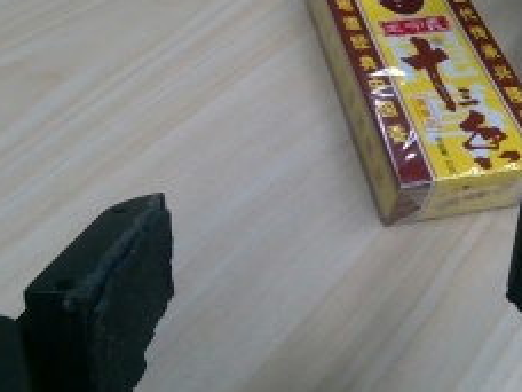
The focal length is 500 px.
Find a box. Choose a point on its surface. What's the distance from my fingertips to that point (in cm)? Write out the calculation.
Where the fingertips would meet: pixel (340, 228), depth ≈ 11.4 cm
Box: pixel (456, 145), depth ≈ 16.0 cm
Forward = object depth − fingertip depth = 16.0 − 11.4 = 4.6 cm
Right of the fingertips ≈ 4.2 cm
Down from the fingertips ≈ -2.3 cm
Distance = √(forward² + right² + down²) = √(4.6² + 4.2² + (-2.3)²) = 6.6 cm
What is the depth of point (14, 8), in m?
0.212
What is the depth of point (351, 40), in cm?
18.4
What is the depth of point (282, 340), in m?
0.147
